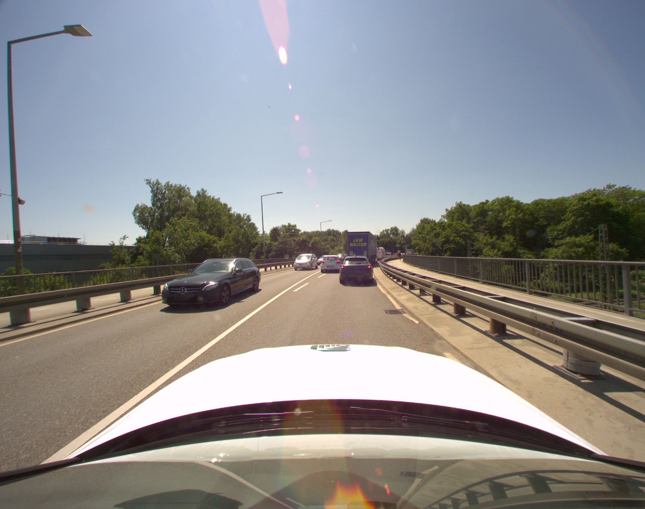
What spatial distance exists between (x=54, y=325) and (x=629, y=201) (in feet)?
321

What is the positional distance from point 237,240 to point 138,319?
57645 mm

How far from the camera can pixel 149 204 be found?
7016 cm

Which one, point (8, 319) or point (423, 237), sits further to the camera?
point (423, 237)

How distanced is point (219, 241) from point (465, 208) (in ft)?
236

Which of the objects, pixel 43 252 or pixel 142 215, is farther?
pixel 43 252

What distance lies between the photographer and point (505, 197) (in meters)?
70.2

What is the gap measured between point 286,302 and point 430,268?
1138cm

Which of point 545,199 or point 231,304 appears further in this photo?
point 545,199

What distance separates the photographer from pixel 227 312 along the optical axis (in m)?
6.53

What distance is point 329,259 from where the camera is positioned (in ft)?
70.1

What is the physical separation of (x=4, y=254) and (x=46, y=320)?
105m

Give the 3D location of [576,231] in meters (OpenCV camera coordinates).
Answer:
(59.16, -5.08, 57.30)

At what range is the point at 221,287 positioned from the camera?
7.49 m

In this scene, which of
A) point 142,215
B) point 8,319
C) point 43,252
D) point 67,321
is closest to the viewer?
point 67,321

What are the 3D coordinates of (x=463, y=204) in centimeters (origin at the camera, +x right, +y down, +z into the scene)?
(4181, -1477, 7416)

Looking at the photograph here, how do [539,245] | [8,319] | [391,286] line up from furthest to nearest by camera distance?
1. [539,245]
2. [391,286]
3. [8,319]

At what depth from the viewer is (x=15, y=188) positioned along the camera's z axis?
768cm

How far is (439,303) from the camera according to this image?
6.53m

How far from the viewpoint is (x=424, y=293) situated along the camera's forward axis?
26.0ft

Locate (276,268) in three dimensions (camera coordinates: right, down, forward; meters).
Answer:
(-4.96, 1.53, 23.90)

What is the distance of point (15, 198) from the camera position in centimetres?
768

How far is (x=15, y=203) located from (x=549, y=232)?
87.9m
